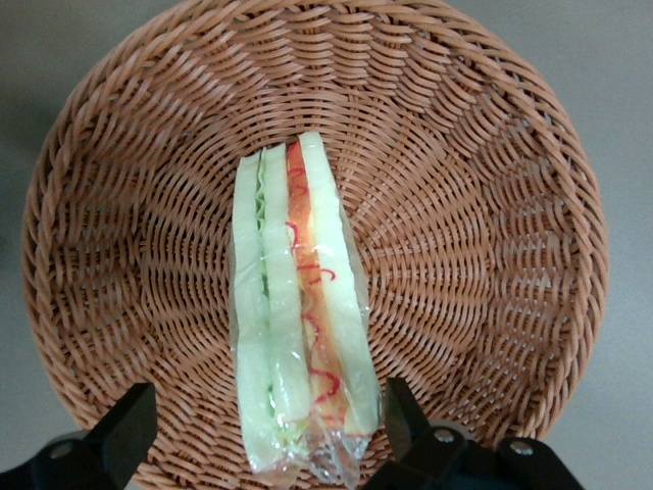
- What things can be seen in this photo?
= A wrapped sandwich, a wicker basket, black gripper fingers and a grey surface
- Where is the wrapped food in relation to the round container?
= Inside it
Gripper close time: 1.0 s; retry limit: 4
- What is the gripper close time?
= 1.0 s
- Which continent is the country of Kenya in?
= Kenya is in Africa.
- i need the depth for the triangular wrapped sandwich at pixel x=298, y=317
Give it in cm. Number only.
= 14.6
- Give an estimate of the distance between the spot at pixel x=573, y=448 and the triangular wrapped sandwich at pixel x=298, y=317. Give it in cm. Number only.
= 25.2
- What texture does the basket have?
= A woven wicker texture
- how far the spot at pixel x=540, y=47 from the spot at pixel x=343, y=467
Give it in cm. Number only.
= 24.8
